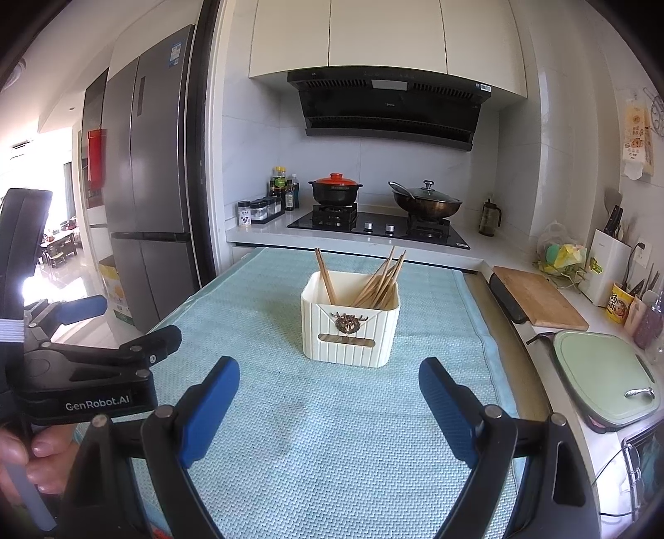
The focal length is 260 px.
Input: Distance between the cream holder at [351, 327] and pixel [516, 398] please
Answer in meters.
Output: 0.35 meters
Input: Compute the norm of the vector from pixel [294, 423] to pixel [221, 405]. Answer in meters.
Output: 0.29 meters
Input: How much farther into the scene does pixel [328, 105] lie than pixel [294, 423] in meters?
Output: 0.71 meters
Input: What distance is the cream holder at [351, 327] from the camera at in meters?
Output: 0.41 meters
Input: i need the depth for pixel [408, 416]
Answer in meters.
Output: 0.35 meters
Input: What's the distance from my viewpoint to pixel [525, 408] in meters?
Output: 0.32 meters
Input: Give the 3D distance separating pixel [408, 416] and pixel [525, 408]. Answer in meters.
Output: 0.24 meters
